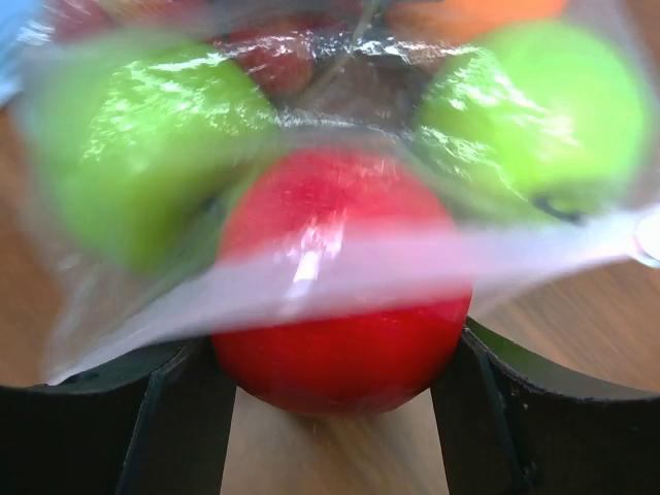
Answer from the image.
Q1. Which way should the camera pan to push the green apple seen at (532, 118) out of the frame as quickly as possible: right or left?
A1. Left.

Q2. Suppose a gust pushed the green apple seen at (532, 118) rightward in the camera's view. Would that bring it nearer to the red apple seen at (356, 363) side to side?
A2. No.

